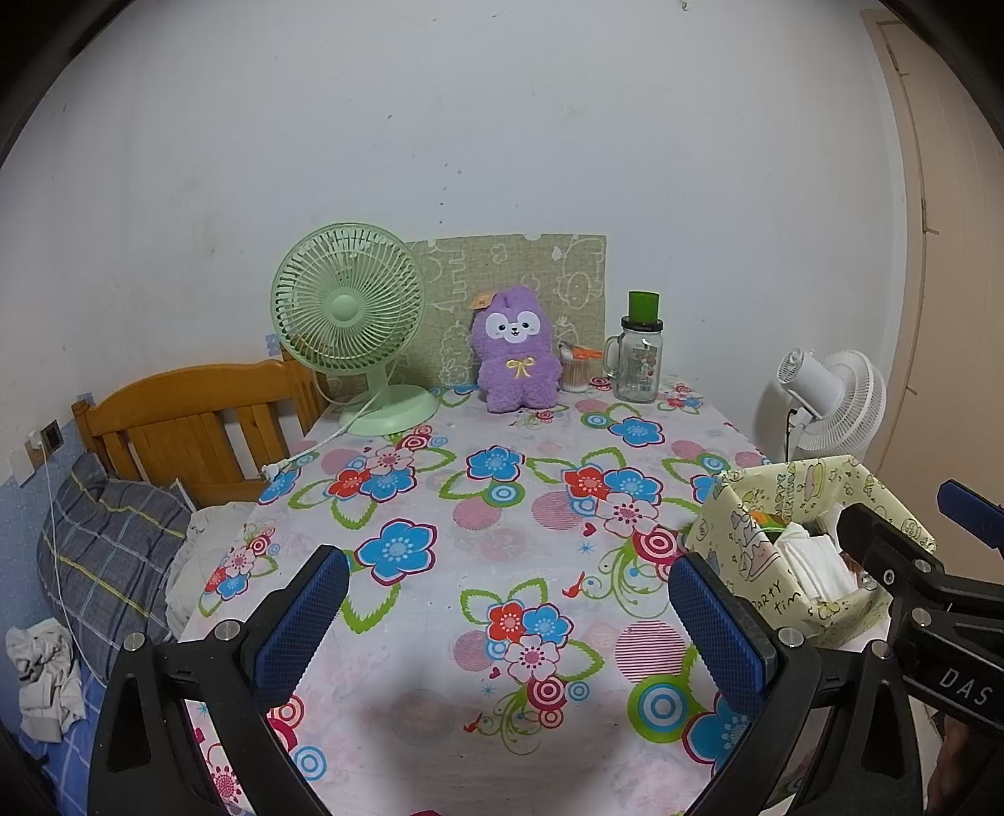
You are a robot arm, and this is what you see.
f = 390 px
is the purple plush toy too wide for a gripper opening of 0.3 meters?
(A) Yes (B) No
B

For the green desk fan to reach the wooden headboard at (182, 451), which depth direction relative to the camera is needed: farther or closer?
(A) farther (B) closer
A

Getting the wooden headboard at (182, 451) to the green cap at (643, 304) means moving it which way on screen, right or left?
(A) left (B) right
B

